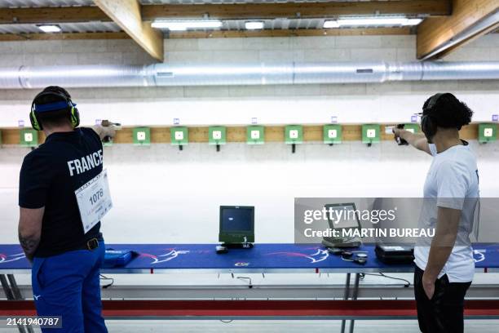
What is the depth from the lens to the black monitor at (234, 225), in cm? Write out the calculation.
Edge pixels: (236, 205), (236, 244)
Real size across the line of sight ≈ 32.6 cm
Size in the image = 244 − 205 = 39 px
Focal length ≈ 320 px
Depth = focal length × real size / size in the image = 320 × 32.6 / 39 = 267.5 cm
